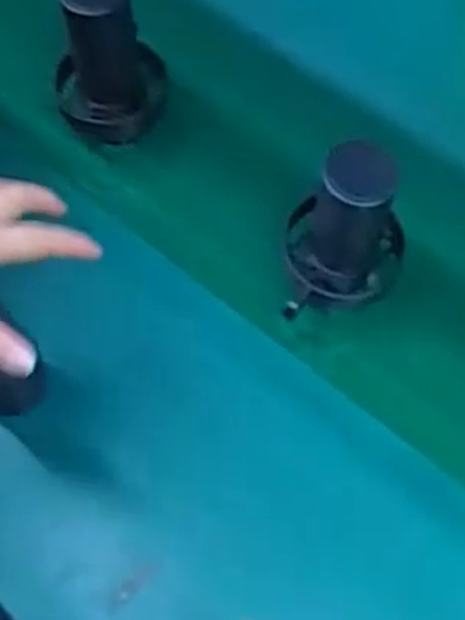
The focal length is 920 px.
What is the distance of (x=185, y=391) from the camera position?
73.6cm

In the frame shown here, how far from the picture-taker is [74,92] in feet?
2.630

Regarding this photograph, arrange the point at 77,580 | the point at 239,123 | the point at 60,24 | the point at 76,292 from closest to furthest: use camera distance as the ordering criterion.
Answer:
the point at 77,580 < the point at 76,292 < the point at 239,123 < the point at 60,24

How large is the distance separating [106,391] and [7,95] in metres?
0.328

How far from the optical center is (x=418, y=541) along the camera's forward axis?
26.59 inches

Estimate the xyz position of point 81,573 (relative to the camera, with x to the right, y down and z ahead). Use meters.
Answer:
(-0.107, 0.188, 0.670)

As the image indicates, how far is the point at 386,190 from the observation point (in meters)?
0.638

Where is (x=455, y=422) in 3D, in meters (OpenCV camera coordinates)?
(0.186, 0.093, 0.762)

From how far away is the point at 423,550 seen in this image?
2.204 feet

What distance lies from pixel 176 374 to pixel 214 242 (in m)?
0.129

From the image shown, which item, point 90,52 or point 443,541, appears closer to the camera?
point 443,541

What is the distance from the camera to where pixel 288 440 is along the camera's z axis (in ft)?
2.346

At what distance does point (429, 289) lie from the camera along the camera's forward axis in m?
0.812

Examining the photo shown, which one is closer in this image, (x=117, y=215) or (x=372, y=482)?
(x=372, y=482)

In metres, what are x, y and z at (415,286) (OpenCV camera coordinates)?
(0.163, -0.021, 0.811)

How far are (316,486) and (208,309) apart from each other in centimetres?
16.9

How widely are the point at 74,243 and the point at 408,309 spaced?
13.71 inches

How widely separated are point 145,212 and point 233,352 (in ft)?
0.537

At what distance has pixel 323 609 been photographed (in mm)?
657

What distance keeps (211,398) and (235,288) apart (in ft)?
0.357

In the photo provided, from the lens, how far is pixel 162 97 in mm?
821

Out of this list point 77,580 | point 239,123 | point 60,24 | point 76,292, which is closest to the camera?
point 77,580

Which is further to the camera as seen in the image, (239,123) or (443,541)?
(239,123)
